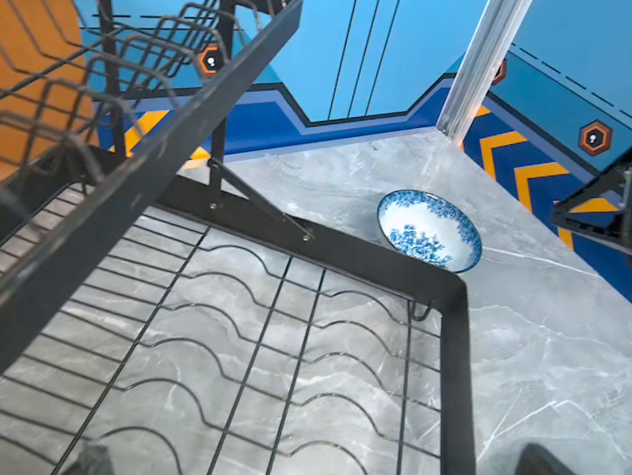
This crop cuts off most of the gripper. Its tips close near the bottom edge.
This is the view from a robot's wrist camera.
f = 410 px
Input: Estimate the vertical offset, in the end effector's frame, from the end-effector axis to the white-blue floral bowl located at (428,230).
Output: down 13.4 centimetres
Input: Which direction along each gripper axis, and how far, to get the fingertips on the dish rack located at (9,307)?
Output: left 6.3 centimetres, then up 3.6 centimetres, then forward 1.0 centimetres
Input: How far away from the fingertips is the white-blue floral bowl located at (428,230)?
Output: about 43.1 centimetres
